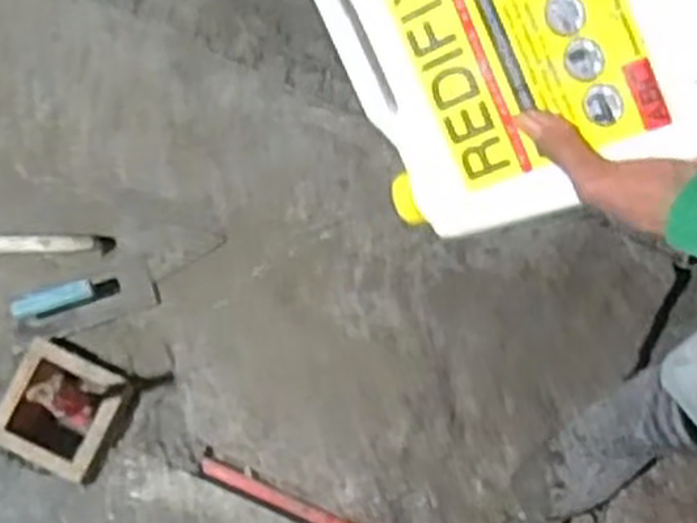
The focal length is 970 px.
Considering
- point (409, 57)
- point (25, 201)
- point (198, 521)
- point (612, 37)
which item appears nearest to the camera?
point (612, 37)

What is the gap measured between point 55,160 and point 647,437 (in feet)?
3.16

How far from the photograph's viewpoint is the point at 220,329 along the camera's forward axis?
143.1 cm

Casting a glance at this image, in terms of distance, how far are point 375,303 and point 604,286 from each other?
0.35m

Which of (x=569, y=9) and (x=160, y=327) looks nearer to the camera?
(x=569, y=9)

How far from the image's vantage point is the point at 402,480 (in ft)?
4.47

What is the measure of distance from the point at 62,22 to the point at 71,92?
0.11m

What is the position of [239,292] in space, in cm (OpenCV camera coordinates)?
(-16.3, 4.7, 144.8)

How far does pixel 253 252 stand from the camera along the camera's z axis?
4.841 feet

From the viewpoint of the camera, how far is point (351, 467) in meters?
1.37

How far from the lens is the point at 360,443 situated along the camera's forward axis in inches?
54.12

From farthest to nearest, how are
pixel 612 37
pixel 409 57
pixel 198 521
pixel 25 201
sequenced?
pixel 25 201, pixel 198 521, pixel 409 57, pixel 612 37

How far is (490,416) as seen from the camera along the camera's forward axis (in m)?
1.39

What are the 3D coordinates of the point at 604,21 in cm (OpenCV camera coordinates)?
(14.2, -13.2, 54.6)

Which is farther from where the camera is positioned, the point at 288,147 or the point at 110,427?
the point at 288,147

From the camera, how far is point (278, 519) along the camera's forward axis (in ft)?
4.39

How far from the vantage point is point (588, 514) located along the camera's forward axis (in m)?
1.33

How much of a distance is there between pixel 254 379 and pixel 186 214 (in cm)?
27.9

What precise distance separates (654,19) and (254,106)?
3.491 feet

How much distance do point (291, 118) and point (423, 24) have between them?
3.027 ft

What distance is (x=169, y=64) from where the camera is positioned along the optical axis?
1.57 m

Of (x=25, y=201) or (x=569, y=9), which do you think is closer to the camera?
(x=569, y=9)

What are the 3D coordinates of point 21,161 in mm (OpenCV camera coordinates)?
(-502, -152, 1507)
